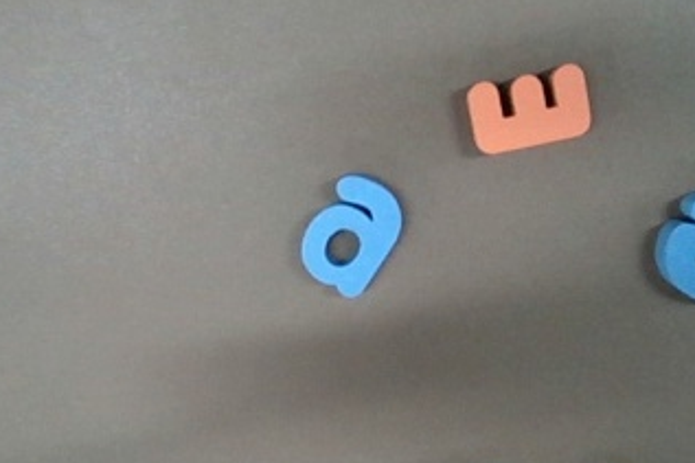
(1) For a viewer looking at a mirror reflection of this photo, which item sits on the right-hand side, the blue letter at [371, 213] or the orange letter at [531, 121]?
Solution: The blue letter.
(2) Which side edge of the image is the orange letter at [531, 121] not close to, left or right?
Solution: Left.
